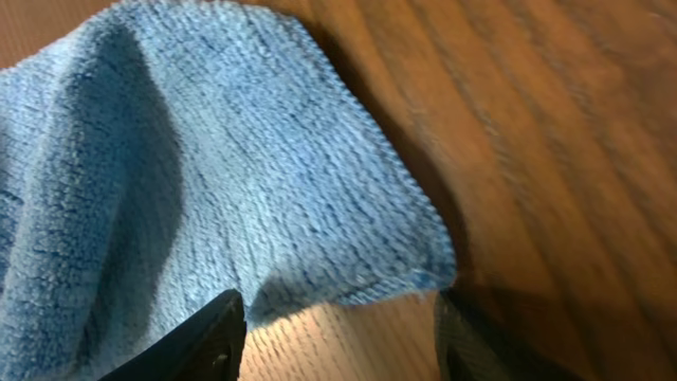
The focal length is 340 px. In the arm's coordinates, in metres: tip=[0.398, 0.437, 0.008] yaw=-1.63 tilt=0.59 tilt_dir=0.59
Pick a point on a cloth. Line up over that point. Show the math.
Cloth: at (205, 178)
Where the gripper would land: (350, 302)
Error right in the picture ~ -0.059 m
Error up in the picture ~ 0.040 m
Picture right, in the arm's axes = (cos(yaw), sin(yaw)) = (cos(-1.63), sin(-1.63)) = (-0.059, -0.998)
Picture up, in the arm's axes = (-sin(yaw), cos(yaw)) = (0.998, -0.059)
Move = error right * picture right + error up * picture up = -0.059 * (-0.059, -0.998) + 0.040 * (0.998, -0.059) = (0.043, 0.057) m
New position = tip + move = (0.398, 0.437) + (0.043, 0.057) = (0.441, 0.494) m
Distance to move = sqrt(0.043**2 + 0.057**2) = 0.071 m
Lined up before the move (within 0.02 m)? 0.071 >= 0.02, so no
